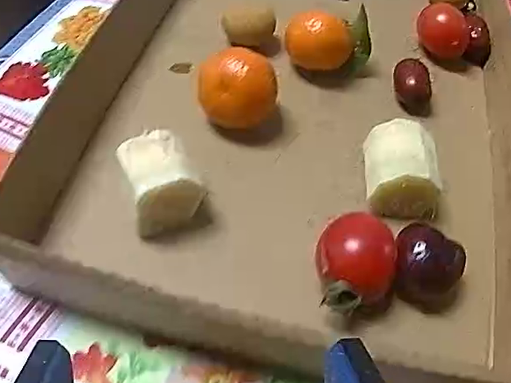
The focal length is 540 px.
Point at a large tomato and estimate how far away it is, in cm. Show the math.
Location: (354, 254)
Edge pixels: (346, 214), (367, 304)
Size in the image = √((367 - 346)² + (304 - 214)²) = 92 px
True size ≈ 3.3 cm
Distance from the camera = focal length · true size / size in the image = 540 · 3.3 / 92 = 19.4 cm
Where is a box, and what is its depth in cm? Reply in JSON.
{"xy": [231, 285], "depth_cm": 20.4}
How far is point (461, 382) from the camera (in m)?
0.151
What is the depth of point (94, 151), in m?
0.244
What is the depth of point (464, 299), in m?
0.200
